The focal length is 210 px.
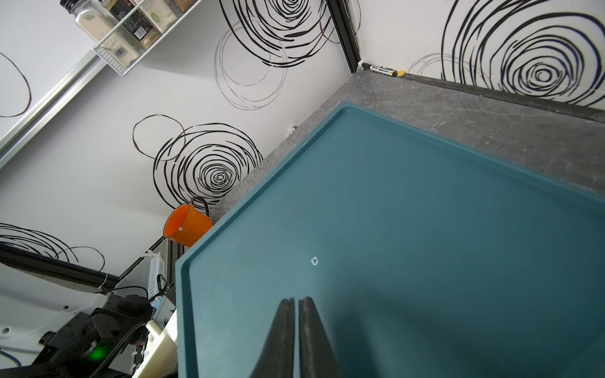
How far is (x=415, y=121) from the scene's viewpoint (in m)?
0.42

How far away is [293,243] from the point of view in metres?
0.13

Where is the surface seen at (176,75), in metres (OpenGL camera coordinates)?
(-0.285, 0.252, -0.504)

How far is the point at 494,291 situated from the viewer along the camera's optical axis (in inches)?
3.07

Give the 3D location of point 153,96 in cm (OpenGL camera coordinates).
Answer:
(-34.3, 20.4, -50.5)

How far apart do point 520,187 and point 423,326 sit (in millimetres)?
70

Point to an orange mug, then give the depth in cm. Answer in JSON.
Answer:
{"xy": [187, 225], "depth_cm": 51.0}

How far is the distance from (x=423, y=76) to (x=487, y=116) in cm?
20.4

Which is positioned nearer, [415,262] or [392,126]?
[415,262]

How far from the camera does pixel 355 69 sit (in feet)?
2.18

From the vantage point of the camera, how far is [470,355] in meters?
0.07

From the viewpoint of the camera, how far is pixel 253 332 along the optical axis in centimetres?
11.7

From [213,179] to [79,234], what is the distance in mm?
380

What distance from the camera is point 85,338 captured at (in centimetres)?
25.9

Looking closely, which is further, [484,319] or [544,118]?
[544,118]

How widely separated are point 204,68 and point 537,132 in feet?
2.11

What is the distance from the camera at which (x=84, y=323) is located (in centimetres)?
28.4
